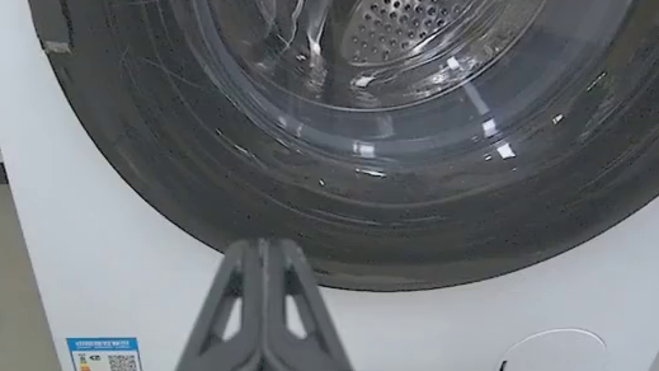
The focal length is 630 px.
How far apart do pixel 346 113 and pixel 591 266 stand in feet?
0.881

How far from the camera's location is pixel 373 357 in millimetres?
622

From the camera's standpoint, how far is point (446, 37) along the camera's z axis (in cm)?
50.8

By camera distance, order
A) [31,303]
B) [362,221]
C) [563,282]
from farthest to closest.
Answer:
[31,303]
[563,282]
[362,221]

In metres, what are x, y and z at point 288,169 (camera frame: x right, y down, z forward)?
(-0.033, -0.012, 0.487)

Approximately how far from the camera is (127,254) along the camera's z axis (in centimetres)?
53.1

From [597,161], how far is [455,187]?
0.347 ft

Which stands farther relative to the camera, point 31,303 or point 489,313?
point 31,303

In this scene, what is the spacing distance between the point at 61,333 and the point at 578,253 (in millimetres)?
486

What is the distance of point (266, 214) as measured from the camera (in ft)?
1.595

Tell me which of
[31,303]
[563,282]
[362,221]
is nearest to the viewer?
[362,221]

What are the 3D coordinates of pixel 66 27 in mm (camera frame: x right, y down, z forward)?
(-169, -101, 389)

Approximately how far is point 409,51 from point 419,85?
29 mm

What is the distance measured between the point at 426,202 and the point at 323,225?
0.083 meters

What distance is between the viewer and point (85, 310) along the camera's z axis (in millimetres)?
561

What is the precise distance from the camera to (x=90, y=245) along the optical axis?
1.710ft

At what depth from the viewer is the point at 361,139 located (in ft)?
1.713

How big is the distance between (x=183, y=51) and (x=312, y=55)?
0.109 metres

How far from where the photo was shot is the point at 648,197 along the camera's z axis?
499 millimetres

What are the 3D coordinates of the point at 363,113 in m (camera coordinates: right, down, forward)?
(0.026, -0.058, 0.523)

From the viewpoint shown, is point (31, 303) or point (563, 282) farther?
point (31, 303)

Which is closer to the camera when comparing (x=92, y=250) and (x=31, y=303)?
(x=92, y=250)

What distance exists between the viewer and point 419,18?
1.643ft
